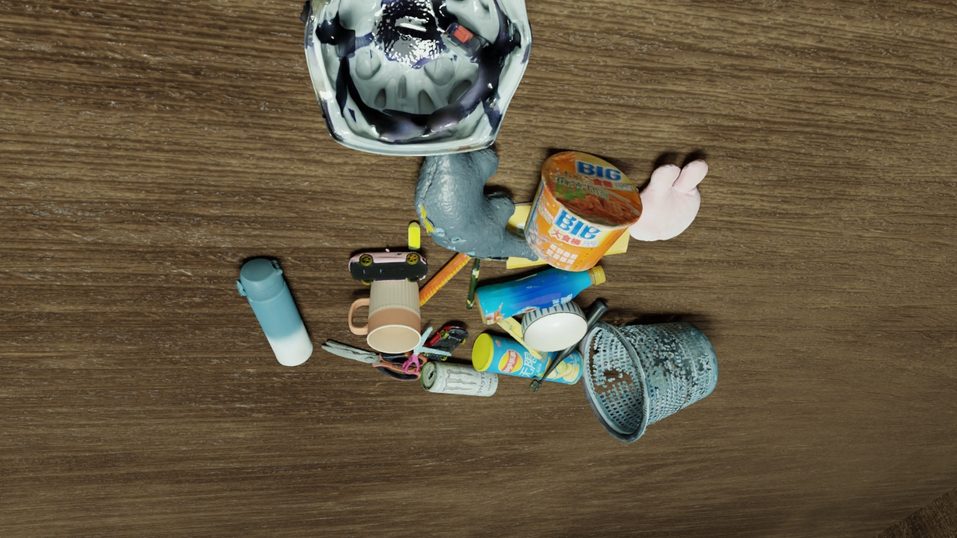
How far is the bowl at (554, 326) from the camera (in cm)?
122.2
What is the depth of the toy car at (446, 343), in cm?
125.4
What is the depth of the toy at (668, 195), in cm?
104.4
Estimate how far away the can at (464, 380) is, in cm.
132.0
